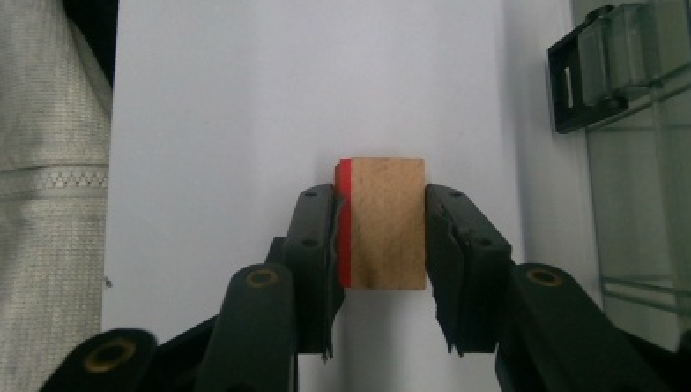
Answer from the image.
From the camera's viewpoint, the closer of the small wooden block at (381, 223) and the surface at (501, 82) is the small wooden block at (381, 223).
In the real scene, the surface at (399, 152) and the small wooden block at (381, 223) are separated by four centimetres, point to point.
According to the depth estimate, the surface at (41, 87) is fourteen centimetres from the camera.
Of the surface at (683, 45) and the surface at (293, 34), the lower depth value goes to the surface at (683, 45).
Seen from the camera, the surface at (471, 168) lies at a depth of twelve centimetres.
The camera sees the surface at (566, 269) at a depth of twelve centimetres.
